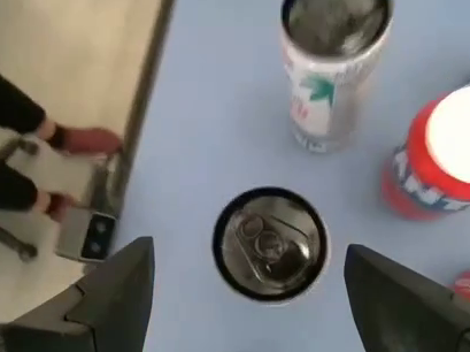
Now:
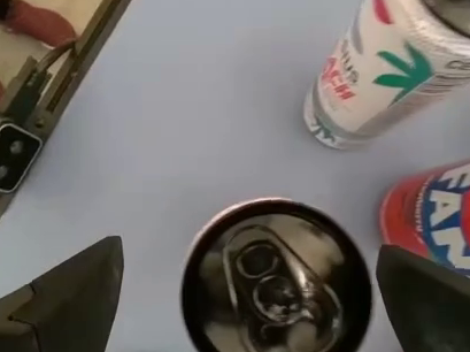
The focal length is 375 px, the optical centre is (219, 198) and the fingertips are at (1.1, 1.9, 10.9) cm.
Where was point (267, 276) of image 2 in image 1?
[260, 234]
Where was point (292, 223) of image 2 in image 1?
[266, 200]
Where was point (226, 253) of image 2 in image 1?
[233, 229]
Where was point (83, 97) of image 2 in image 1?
[135, 180]
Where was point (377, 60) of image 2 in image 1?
[302, 88]
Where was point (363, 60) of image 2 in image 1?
[297, 91]
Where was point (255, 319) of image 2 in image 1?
[261, 261]
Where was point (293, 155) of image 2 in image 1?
[297, 167]
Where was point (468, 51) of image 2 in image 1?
[341, 66]
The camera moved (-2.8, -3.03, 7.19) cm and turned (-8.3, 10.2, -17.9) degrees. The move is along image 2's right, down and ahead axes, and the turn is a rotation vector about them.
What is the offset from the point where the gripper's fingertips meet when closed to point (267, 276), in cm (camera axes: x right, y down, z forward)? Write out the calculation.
Match in image 1: (260, 234)
Lens distortion: small
Corrected for the turn = (260, 234) rotated by (8.3, -10.2, 17.9) degrees = (189, 181)
Disparity in y = 181 - 276 = -95 px
Pixels from centre = 181 - 198 = -17 px
Depth = (focal length * move down - pixels from centre * move ahead) / disparity = (375 * (-3.03) - (-17) * 7.19) / (-95) = (-1136.25 - (-122.23)) / (-95) = -1014.02 / (-95) = 10.7 cm
Right of the camera = (x - centre x) * depth / focal length = (267 - 219) * 10.7 / 375 = 1.4 cm
Down from the camera = (y - centre y) * depth / focal length = (276 - 198) * 10.7 / 375 = 2.2 cm
Offset = (right, down, depth) - fingertips = (1.4, 2.2, 10.7) - (1.1, 1.9, 10.9) = (0.3, 0.3, -0.2) cm
Between the fingers? yes
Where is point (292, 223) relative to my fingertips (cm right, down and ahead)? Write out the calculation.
Match in image 1: (266, 200)
Lens distortion: small
Corrected for the turn = (266, 200) rotated by (8.3, -10.2, 17.9) degrees = (206, 150)
Disparity in x = 206 - 292 = -86 px
Pixels from centre = 206 - 219 = -13 px
Depth = (focal length * move right - pixels from centre * move ahead) / disparity = (375 * (-2.8) - (-13) * 7.19) / (-86) = (-1050 - (-93.47)) / (-86) = -956.53 / (-86) = 11.1 cm
Right of the camera = (x - centre x) * depth / focal length = (292 - 219) * 11.1 / 375 = 2.2 cm
Down from the camera = (y - centre y) * depth / focal length = (223 - 198) * 11.1 / 375 = 0.7 cm
Offset = (right, down, depth) - fingertips = (2.2, 0.7, 11.1) - (1.1, 1.9, 10.9) = (1.1, -1.2, 0.2) cm
Between the fingers? maybe
